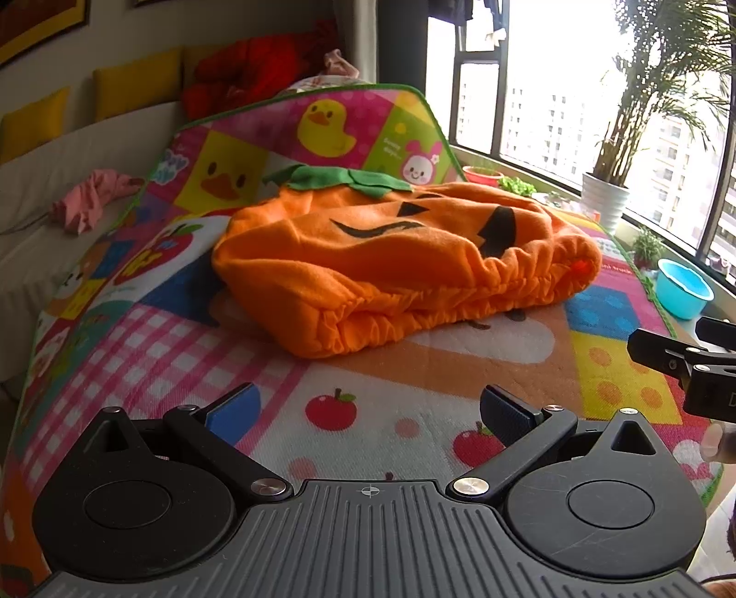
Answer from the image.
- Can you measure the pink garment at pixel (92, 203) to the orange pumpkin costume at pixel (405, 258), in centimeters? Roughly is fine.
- 95 centimeters.
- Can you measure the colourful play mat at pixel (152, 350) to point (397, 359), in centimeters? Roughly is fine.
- 19 centimeters.
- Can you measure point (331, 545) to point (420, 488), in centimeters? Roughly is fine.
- 2 centimeters.
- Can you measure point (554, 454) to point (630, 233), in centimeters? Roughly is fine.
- 218 centimeters.
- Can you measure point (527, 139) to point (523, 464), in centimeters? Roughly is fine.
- 305 centimeters.
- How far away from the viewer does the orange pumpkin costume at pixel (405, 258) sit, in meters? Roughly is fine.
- 0.25 meters.
